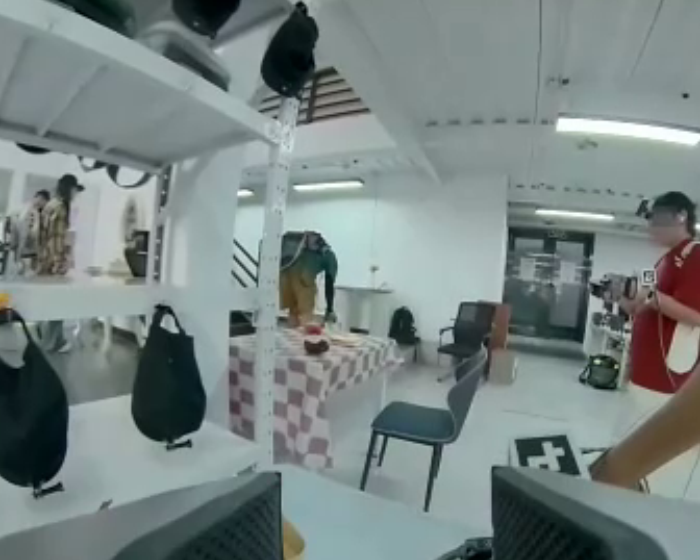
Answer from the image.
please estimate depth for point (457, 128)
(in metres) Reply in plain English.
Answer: Point (457, 128) appears at a camera distance of 3.22 m.
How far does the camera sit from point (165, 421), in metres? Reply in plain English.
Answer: The depth at point (165, 421) is 0.51 m.
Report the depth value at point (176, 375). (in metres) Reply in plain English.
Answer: In camera coordinates, point (176, 375) has a depth of 0.51 m.
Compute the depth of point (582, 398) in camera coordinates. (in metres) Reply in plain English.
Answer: The depth of point (582, 398) is 2.87 m.
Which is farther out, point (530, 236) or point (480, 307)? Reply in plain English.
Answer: Of point (530, 236) and point (480, 307), the more remote from the camera is point (530, 236).
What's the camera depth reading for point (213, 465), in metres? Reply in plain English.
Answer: Point (213, 465) has a depth from the camera of 0.65 m.
